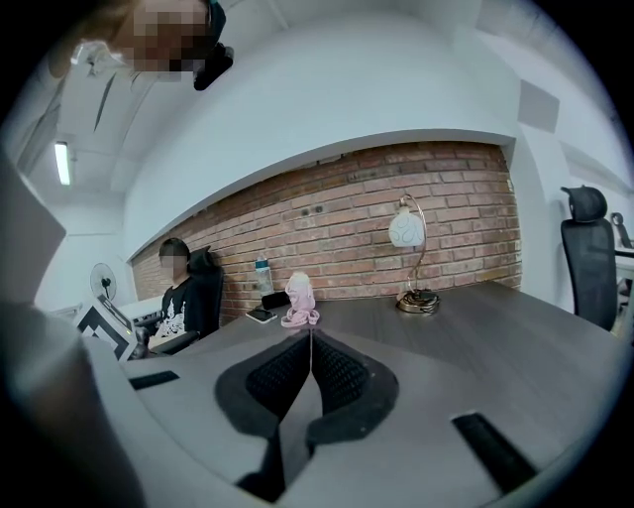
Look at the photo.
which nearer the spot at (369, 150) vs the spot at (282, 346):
The spot at (282, 346)
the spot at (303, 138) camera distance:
53.2 centimeters
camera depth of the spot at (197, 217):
97.1 centimeters
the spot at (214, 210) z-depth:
90.2 centimeters
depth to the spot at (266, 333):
45.2 centimeters
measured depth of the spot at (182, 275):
74.3 centimeters
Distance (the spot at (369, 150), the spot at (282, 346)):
78.4 centimeters
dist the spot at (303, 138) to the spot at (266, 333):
76.6 centimeters
